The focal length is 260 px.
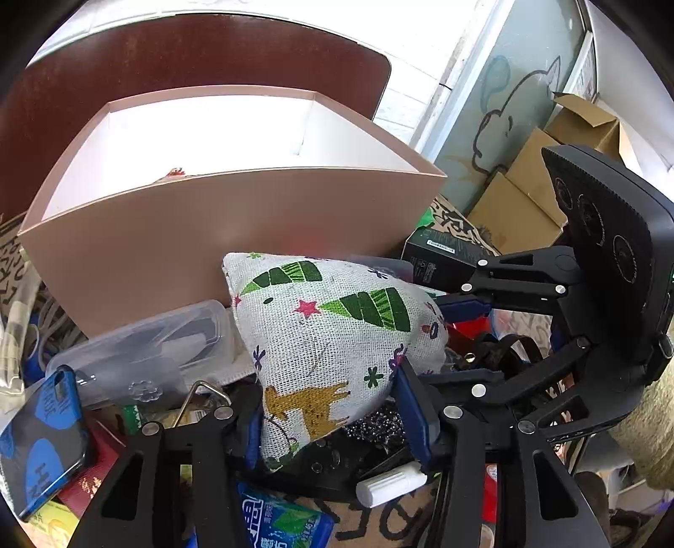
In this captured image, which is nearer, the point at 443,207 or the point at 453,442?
the point at 453,442

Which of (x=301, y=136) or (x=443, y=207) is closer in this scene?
(x=301, y=136)

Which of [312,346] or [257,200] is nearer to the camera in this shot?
[312,346]

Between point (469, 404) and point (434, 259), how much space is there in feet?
0.479

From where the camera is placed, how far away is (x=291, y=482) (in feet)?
0.355

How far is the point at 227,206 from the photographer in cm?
11.2

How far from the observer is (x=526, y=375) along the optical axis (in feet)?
0.281

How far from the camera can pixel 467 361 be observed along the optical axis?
5.79 inches

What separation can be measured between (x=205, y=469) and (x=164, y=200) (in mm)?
104

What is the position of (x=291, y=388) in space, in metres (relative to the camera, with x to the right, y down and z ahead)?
(-0.016, 0.031, 0.083)

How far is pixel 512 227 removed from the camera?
2.758 feet

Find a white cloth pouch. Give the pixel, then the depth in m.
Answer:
[333,337], 0.090 m

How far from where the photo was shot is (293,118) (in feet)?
1.028

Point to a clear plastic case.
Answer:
(143, 350)

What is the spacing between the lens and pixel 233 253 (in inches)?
4.96

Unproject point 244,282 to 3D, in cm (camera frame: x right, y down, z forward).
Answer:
(-4.1, -0.6, 10.7)

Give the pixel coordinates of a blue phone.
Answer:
(42, 443)

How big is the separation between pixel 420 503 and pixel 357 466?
0.066 meters

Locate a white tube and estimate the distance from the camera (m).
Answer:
(392, 485), 0.107 m

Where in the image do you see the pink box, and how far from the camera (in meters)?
[236, 228], 0.126 meters

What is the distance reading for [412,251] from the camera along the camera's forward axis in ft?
0.721

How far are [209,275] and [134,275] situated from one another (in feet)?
0.154
